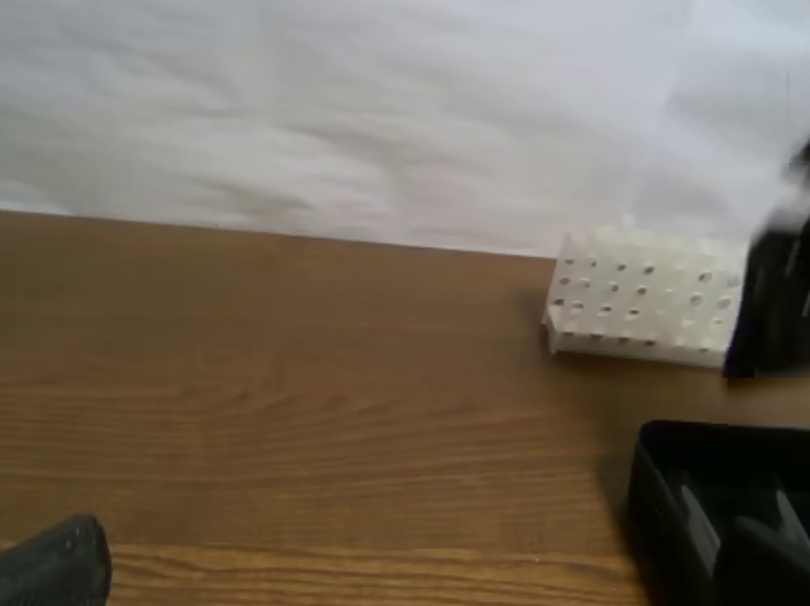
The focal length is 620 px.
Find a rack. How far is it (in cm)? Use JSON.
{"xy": [651, 298], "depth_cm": 47.5}
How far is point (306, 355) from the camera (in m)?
0.447
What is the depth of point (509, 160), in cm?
60.6
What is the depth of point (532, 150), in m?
0.601
